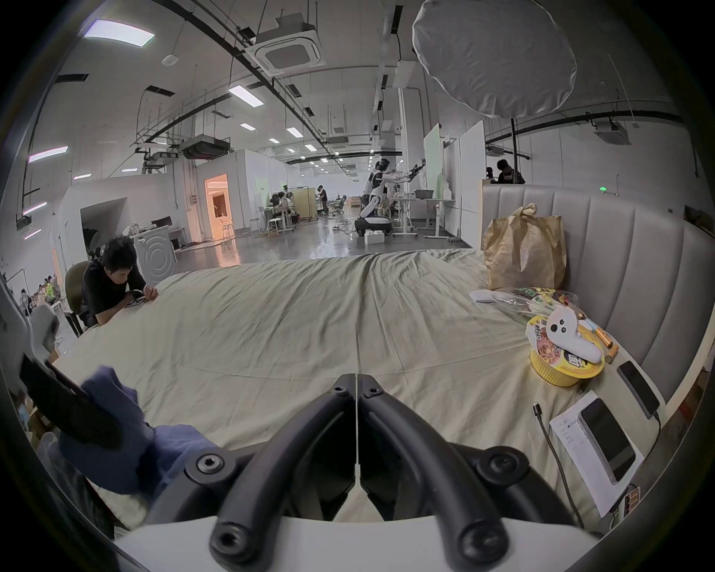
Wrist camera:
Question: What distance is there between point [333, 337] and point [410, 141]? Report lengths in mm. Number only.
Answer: 5997

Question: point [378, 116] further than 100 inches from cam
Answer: Yes

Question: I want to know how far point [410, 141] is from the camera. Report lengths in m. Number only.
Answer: 4.694

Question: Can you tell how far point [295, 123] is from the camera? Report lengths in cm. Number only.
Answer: 553.0

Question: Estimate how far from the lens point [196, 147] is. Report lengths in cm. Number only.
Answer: 418.8

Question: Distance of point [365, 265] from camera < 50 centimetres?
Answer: No

